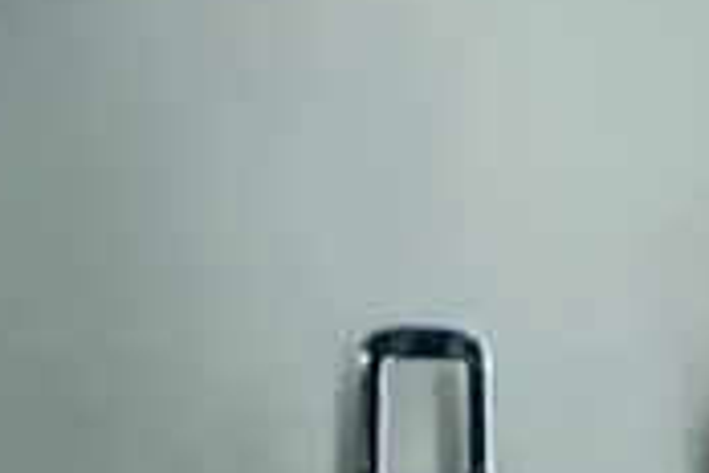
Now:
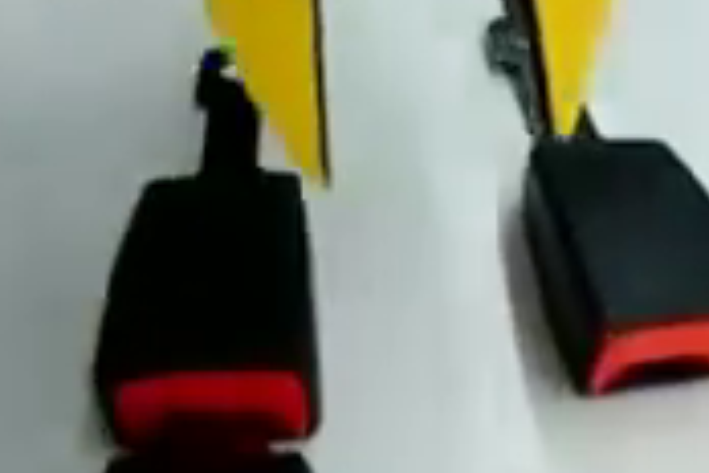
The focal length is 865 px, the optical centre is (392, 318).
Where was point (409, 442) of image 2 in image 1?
out of view
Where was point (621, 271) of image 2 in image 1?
out of view
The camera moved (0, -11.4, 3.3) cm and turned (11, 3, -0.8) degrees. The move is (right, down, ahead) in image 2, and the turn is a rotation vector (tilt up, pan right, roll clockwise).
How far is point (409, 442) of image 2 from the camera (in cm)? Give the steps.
Same point in image 1: out of view, so can't triangulate
Depth ≈ 20.8 cm
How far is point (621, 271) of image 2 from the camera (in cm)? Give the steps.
Same point in image 1: out of view, so can't triangulate
Depth ≈ 20.5 cm
